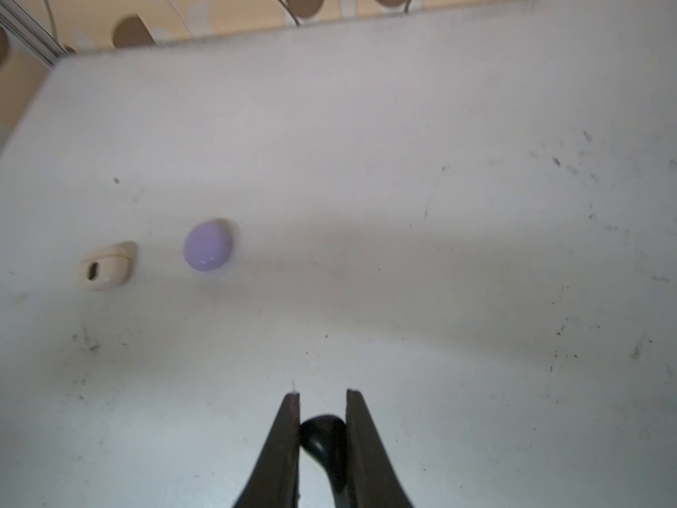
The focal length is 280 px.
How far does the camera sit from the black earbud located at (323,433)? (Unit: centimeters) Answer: 9.0 centimetres.
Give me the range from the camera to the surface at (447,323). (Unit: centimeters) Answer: 24.1 centimetres.
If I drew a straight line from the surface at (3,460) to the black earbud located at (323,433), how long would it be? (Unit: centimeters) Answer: 39.6 centimetres.
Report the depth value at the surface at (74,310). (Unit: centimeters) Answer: 30.9 centimetres.
